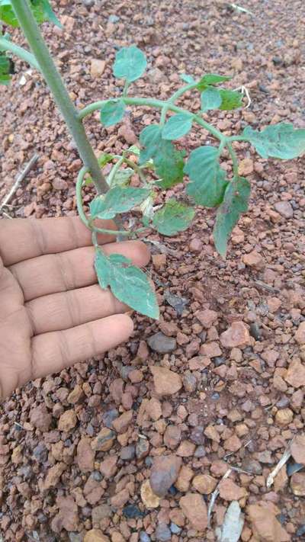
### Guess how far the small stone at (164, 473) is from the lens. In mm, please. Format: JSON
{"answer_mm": 493}

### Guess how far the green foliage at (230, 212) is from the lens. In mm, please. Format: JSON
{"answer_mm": 465}

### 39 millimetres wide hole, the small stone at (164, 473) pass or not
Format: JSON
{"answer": true}

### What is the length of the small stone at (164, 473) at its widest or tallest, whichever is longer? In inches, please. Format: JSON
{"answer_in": 1.1}

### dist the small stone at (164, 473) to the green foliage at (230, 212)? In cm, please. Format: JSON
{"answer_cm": 17.5}

